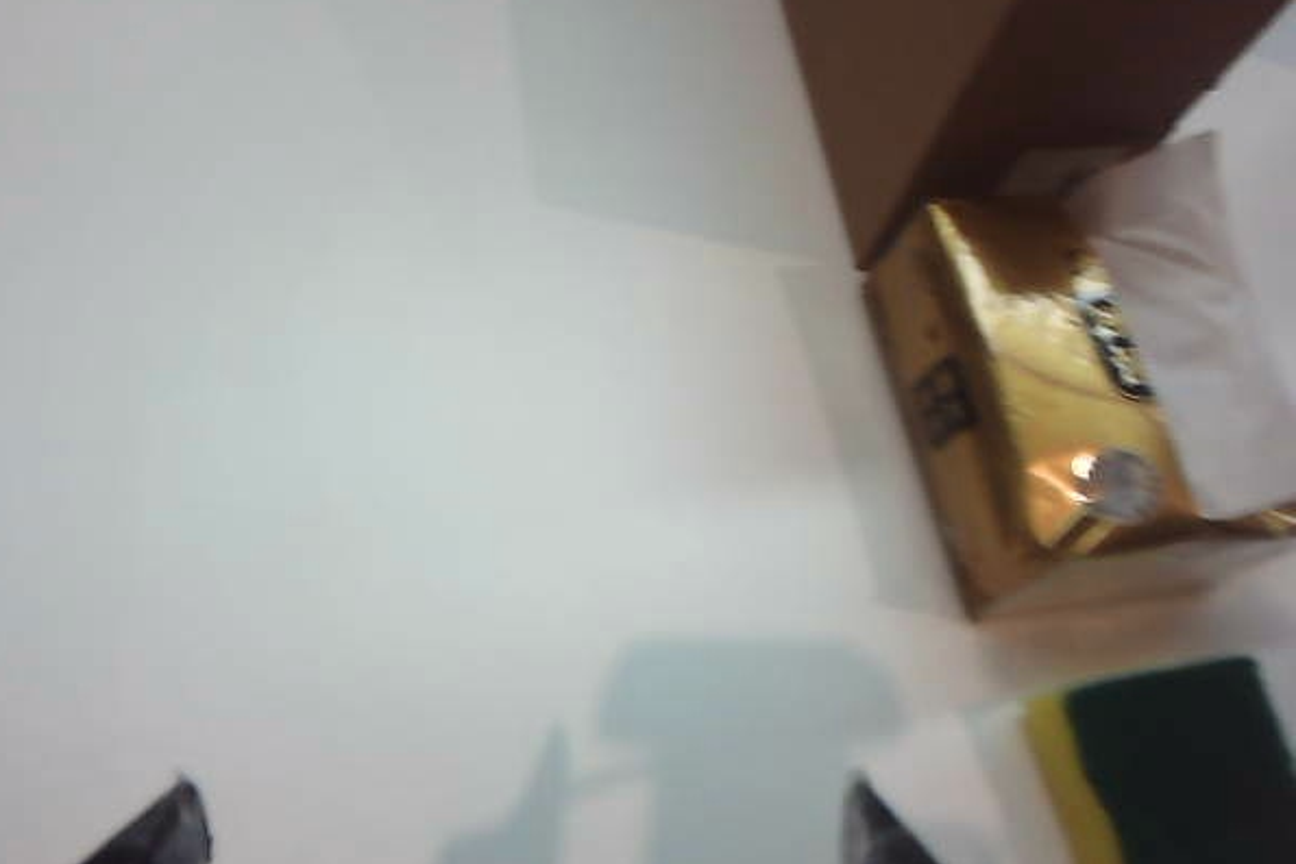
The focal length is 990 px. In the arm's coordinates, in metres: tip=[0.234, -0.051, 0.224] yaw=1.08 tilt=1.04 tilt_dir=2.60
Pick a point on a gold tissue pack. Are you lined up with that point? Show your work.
Gold tissue pack: at (1037, 401)
Going straight down, the gripper lands: below the image
Offset right in the image ≈ 0.152 m
Offset up in the image ≈ 0.149 m
Image right, in the arm's axes = (cos(yaw), sin(yaw)) = (cos(1.08), sin(1.08)) = (0.471, 0.882)
Image up, in the arm's axes = (-sin(yaw), cos(yaw)) = (-0.882, 0.471)
Move = offset right × image right + offset up × image up = 0.152 × (0.471, 0.882) + 0.149 × (-0.882, 0.471) = (-0.060, 0.204) m
Target = tip + move = (0.234, -0.051) + (-0.060, 0.204) = (0.174, 0.153) m
Distance to move = √((-0.060)² + 0.204²) = 0.213 m
Lined up (within 0.02 m)? 0.213 ≥ 0.02, so no
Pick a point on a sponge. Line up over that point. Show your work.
Sponge: at (1179, 791)
Going straight down, the gripper lands: below the image
Offset right in the image ≈ 0.193 m
Offset up in the image ≈ 0.043 m
Image right, in the arm's axes = (cos(yaw), sin(yaw)) = (cos(1.08), sin(1.08)) = (0.471, 0.882)
Image up, in the arm's axes = (-sin(yaw), cos(yaw)) = (-0.882, 0.471)
Move = offset right × image right + offset up × image up = 0.193 × (0.471, 0.882) + 0.043 × (-0.882, 0.471) = (0.053, 0.190) m
Target = tip + move = (0.234, -0.051) + (0.053, 0.190) = (0.287, 0.139) m
Distance to move = √(0.053² + 0.190²) = 0.197 m
Lined up already (within 0.02 m)? 0.197 ≥ 0.02, so no
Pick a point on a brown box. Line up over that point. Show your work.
Brown box: at (968, 31)
Going straight down, the gripper lands: below the image
Offset right in the image ≈ 0.119 m
Offset up in the image ≈ 0.239 m
Image right, in the arm's axes = (cos(yaw), sin(yaw)) = (cos(1.08), sin(1.08)) = (0.471, 0.882)
Image up, in the arm's axes = (-sin(yaw), cos(yaw)) = (-0.882, 0.471)
Move = offset right × image right + offset up × image up = 0.119 × (0.471, 0.882) + 0.239 × (-0.882, 0.471) = (-0.155, 0.218) m
Target = tip + move = (0.234, -0.051) + (-0.155, 0.218) = (0.079, 0.167) m
Distance to move = √((-0.155)² + 0.218²) = 0.267 m
Lined up already (within 0.02 m)? 0.267 ≥ 0.02, so no
